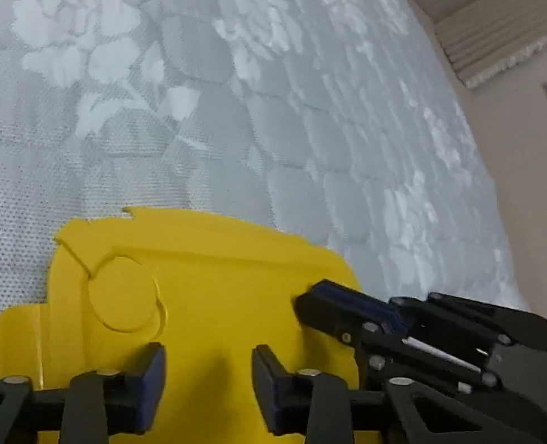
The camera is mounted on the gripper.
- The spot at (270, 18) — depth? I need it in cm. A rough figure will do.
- 43 centimeters from the camera.
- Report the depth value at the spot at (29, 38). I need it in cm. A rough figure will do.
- Maybe 22 centimeters.
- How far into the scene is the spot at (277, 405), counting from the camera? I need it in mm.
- 105 millimeters.
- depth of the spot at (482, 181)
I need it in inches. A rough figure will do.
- Roughly 29 inches.
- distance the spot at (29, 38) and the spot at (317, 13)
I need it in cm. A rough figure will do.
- ~40 centimeters
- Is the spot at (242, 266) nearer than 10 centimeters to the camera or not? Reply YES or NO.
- NO
